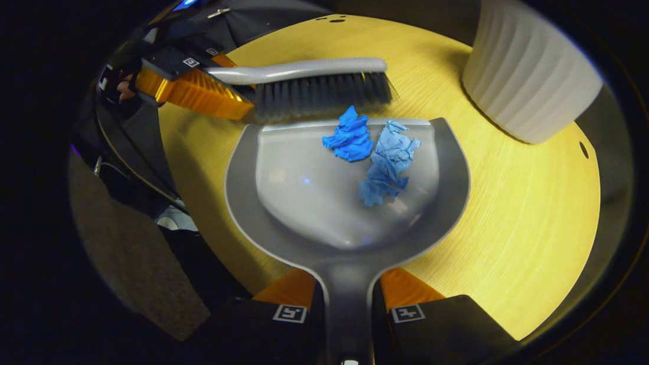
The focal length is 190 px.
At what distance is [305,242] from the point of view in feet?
0.504

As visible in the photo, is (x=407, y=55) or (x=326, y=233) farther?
(x=407, y=55)

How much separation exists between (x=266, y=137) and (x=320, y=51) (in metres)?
0.253

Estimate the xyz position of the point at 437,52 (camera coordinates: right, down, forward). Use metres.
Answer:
(0.214, -0.296, 0.237)

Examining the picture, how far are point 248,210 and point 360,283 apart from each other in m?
0.110

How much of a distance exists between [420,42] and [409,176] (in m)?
0.369

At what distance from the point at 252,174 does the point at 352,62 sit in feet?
0.513

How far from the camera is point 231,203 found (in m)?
0.138

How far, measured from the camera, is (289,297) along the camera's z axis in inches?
3.43

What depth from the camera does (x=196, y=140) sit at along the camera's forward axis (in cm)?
26.0

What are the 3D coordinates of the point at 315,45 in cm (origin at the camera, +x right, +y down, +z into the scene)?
(-2.9, -32.2, 29.6)

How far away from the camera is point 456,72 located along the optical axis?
8.14 inches

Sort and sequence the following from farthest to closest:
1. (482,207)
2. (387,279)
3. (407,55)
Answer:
(407,55)
(482,207)
(387,279)

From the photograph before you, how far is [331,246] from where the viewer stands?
152mm

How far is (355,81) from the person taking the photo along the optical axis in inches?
5.97

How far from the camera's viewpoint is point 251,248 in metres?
0.180

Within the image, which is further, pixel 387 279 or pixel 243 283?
pixel 243 283

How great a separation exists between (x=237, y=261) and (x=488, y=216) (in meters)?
0.272

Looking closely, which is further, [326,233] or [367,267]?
[326,233]

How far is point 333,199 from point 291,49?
0.376 meters

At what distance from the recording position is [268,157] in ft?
0.622

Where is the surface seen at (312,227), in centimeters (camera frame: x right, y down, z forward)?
(-1.1, 4.5, 16.2)

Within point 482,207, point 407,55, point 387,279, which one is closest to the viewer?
point 387,279
